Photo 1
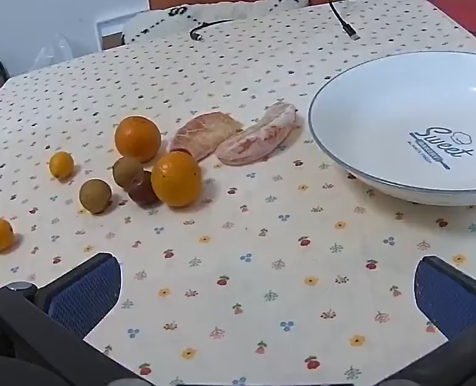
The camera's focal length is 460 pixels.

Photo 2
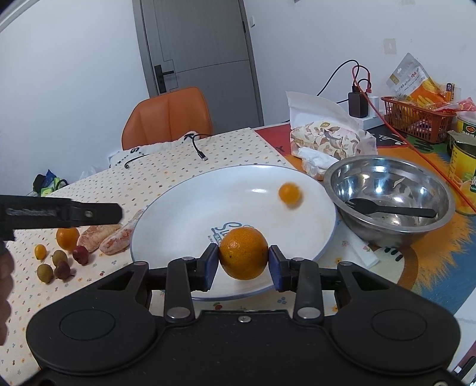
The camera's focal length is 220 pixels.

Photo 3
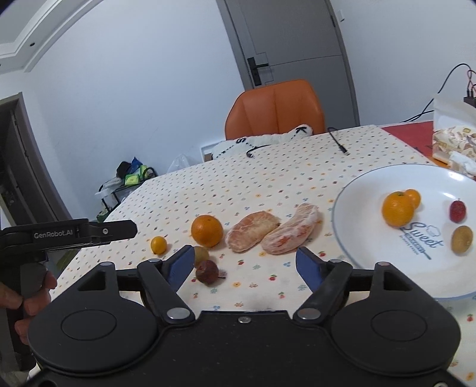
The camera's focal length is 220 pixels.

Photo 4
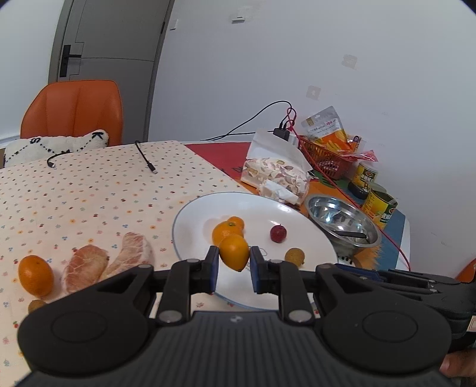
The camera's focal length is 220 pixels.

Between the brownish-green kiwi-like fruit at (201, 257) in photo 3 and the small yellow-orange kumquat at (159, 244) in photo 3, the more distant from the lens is the small yellow-orange kumquat.
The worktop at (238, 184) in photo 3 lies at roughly 42.5 centimeters from the camera.
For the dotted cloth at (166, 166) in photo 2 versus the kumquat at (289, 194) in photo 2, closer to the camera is the kumquat.
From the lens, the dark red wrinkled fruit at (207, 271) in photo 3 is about 21.5 centimeters away.
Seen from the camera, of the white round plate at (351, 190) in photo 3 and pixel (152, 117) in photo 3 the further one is pixel (152, 117) in photo 3.
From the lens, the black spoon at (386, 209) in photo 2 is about 20.8 centimeters away.
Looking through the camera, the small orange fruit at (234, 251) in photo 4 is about 14.8 centimeters away.
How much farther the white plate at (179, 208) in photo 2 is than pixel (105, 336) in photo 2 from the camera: 23.0 centimeters.
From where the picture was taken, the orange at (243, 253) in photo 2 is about 12.5 centimeters away.
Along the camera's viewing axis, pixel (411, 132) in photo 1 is 34.7 centimeters out.
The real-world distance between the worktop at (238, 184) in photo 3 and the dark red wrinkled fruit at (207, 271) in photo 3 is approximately 23.2 centimeters.
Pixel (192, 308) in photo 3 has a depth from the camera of 19.7 centimeters.
